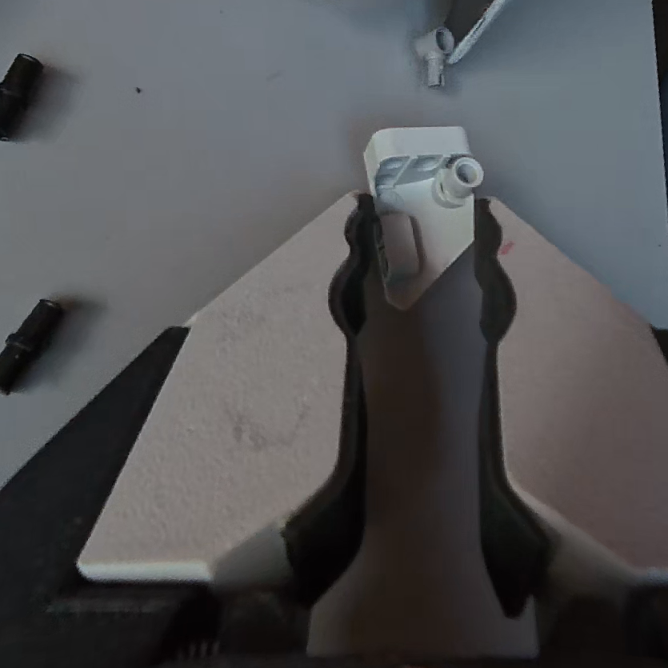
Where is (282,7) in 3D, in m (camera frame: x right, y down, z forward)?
(-0.012, -0.082, 0.157)

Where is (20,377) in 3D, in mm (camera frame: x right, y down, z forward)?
(-50, 6, 117)

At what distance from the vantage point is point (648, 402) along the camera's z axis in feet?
0.258

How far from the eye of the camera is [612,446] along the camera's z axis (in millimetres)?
74

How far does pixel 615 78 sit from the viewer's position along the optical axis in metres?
0.228

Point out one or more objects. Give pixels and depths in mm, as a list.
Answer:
- grey table [174, 77]: 140 mm
- light grey angled Lego panel [420, 202]: 146 mm

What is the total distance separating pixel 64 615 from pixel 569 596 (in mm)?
50

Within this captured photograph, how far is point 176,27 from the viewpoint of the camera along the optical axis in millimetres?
142

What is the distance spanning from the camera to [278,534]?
71 mm

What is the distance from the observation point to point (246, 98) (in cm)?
14.8

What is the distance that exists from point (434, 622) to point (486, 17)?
150 mm

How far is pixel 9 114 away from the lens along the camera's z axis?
12.0 cm

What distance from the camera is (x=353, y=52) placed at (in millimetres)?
166
